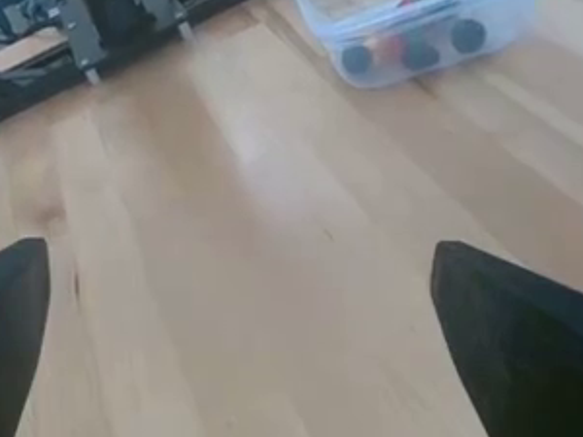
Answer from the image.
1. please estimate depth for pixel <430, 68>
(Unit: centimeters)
Roughly 48.4 cm
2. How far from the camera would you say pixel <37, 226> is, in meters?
Roughly 0.488 m
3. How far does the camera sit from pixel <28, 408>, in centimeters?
Roughly 36.6 cm
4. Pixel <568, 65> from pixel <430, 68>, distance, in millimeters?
Roughly 90 mm
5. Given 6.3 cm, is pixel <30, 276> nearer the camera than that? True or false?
False
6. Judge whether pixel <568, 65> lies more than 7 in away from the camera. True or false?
True
